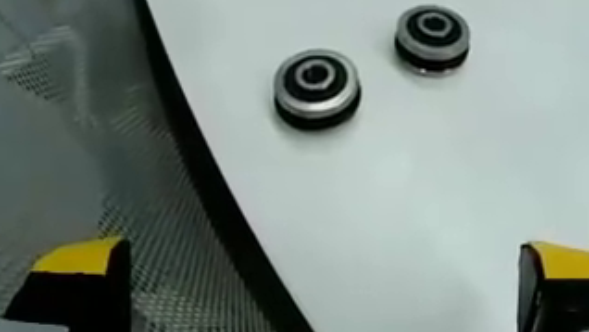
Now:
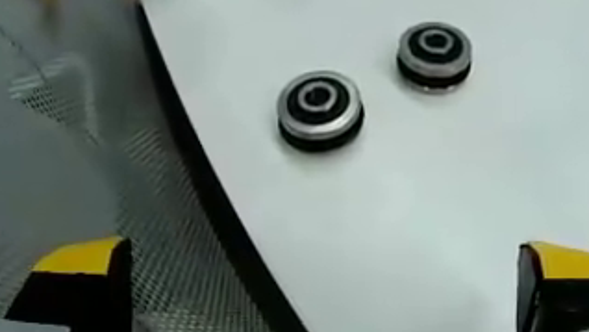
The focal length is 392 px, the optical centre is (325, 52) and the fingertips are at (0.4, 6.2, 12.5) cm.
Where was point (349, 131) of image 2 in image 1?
[345, 110]
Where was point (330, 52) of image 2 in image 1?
[327, 33]
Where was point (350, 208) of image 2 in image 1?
[345, 192]
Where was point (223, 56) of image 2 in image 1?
[219, 32]
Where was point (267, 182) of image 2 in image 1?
[262, 162]
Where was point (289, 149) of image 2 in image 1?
[285, 126]
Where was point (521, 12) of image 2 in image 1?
[519, 1]
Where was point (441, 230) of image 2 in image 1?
[437, 218]
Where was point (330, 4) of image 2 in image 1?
out of view
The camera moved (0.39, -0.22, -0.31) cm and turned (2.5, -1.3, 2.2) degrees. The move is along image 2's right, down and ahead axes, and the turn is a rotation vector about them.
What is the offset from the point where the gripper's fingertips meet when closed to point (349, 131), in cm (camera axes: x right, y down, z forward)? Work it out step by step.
Same point in image 1: (345, 110)
Lens distortion: small
Corrected for the turn = (345, 110) rotated by (-2.5, 1.3, -2.2) degrees = (357, 127)
Shift in x = 357 - 349 = 8 px, too small to triangulate
Depth by eye ≈ 18.4 cm
Right of the camera = (x - centre x) · depth / focal length = (349 - 325) · 18.4 / 392 = 1.1 cm
Down from the camera = (y - centre y) · depth / focal length = (131 - 52) · 18.4 / 392 = 3.7 cm
Offset = (right, down, depth) - fingertips = (1.1, 3.7, 18.4) - (0.4, 6.2, 12.5) = (0.7, -2.5, 5.9) cm
Between the fingers? no
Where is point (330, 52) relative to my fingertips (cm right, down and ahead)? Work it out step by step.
Same point in image 1: (327, 33)
Lens distortion: small
Corrected for the turn = (327, 33) rotated by (-2.5, 1.3, -2.2) degrees = (335, 50)
Shift in x = 335 - 330 = 5 px, too small to triangulate
Depth by eye ≈ 24.3 cm
Right of the camera = (x - centre x) · depth / focal length = (330 - 325) · 24.3 / 392 = 0.3 cm
Down from the camera = (y - centre y) · depth / focal length = (52 - 52) · 24.3 / 392 = 0.0 cm
Offset = (right, down, depth) - fingertips = (0.3, 0.0, 24.3) - (0.4, 6.2, 12.5) = (-0.1, -6.2, 11.8) cm
Between the fingers? no
